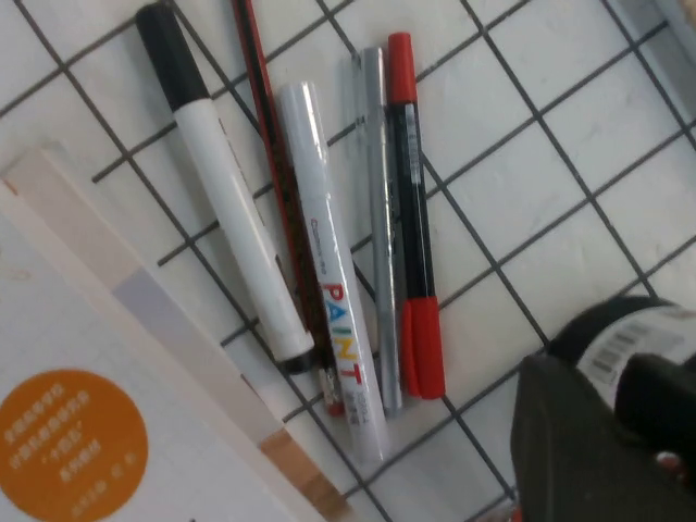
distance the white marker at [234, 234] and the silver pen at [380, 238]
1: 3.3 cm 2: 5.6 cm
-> 2
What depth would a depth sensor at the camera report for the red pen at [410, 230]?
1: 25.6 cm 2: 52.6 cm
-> 1
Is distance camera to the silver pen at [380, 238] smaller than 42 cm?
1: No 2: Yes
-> 2
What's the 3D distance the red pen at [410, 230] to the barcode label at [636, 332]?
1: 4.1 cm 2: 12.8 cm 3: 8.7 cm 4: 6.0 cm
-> 3
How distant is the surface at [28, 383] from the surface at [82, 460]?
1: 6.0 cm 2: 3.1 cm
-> 2
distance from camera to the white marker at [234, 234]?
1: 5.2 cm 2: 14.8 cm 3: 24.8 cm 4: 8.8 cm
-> 3
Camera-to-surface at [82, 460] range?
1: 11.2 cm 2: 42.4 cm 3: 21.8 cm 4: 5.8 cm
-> 3
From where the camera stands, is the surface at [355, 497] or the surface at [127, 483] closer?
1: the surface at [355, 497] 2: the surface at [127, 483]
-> 2
